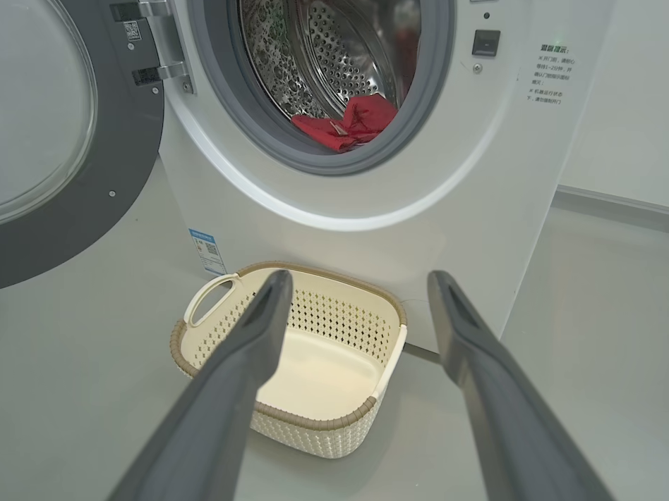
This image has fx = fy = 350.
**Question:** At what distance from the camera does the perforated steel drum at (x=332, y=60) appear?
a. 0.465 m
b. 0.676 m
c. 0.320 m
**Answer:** b

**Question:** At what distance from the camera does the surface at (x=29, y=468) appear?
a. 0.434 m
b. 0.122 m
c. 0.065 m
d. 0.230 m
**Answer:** a

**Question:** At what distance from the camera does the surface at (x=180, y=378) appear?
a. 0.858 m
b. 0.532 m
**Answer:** b

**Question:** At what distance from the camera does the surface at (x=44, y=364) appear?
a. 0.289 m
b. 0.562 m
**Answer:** b

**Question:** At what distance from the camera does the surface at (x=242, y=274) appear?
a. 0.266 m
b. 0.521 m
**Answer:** b

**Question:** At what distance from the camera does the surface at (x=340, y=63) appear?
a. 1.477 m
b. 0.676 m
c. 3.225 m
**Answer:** b

